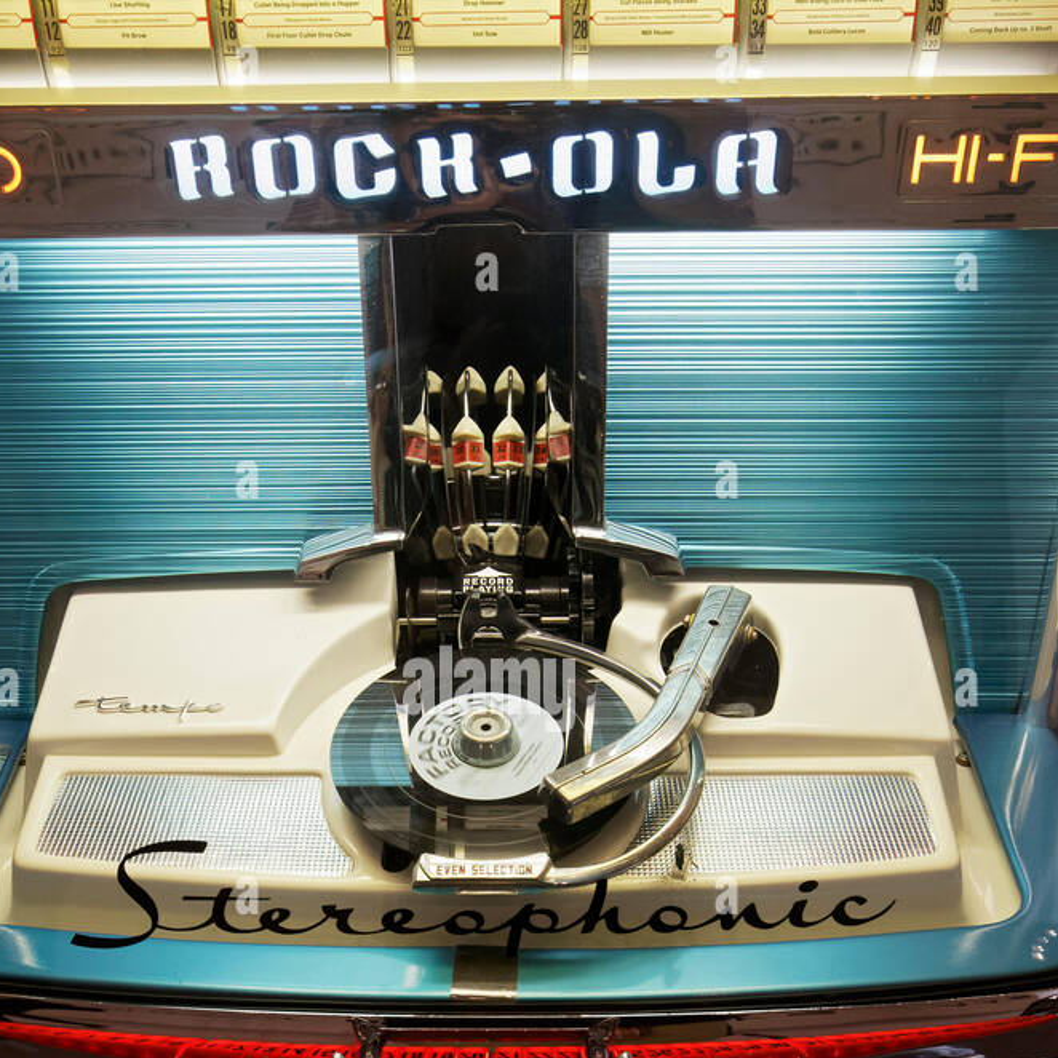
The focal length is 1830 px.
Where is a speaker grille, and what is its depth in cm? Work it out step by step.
Position in the image: (198, 815)
Edge pixels: (50, 811), (336, 841)
Span in the image = √((336 - 50)² + (841 - 811)²) = 288 px
Physical span ≈ 15.1 cm
Depth = focal length × physical span / span in the image = 1830 × 15.1 / 288 = 95.9 cm
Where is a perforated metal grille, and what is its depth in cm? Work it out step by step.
Position in the image: (791, 823)
Edge pixels: (643, 830), (927, 814)
Span in the image = √((927 - 643)² + (830 - 814)²) = 284 px
Physical span ≈ 14.9 cm
Depth = focal length × physical span / span in the image = 1830 × 14.9 / 284 = 96.0 cm
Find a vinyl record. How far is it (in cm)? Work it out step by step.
Position in the image: (473, 767)
Edge pixels: (331, 767), (643, 793)
Span in the image = √((643 - 331)² + (793 - 767)²) = 313 px
Physical span ≈ 16.5 cm
Depth = focal length × physical span / span in the image = 1830 × 16.5 / 313 = 96.5 cm
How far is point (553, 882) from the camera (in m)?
0.913
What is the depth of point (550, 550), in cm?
104.4
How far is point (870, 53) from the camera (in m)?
0.885
